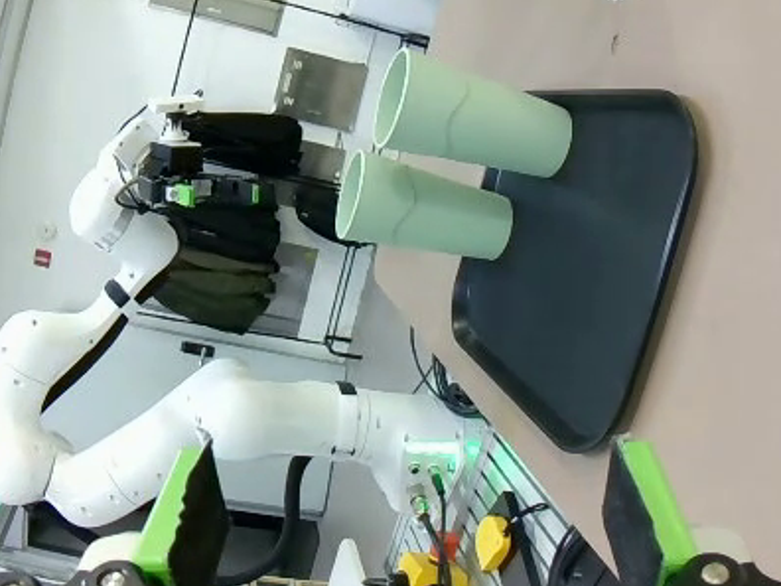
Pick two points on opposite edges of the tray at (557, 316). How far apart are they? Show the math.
Physical size ≈ 26.6 cm
Edges: (528, 414), (613, 91)
Apparent size = sqrt((613 - 528)^2 + (414 - 91)^2) = 334 px
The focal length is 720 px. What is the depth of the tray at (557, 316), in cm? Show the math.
Depth = focal length * physical size / apparent size = 720 * 26.6 / 334 = 57.3 cm
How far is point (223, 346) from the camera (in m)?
4.469
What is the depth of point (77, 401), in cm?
430.0
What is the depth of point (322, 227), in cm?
425.5
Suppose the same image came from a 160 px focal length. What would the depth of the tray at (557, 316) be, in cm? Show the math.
Depth = focal length * physical size / apparent size = 160 * 26.6 / 334 = 12.7 cm
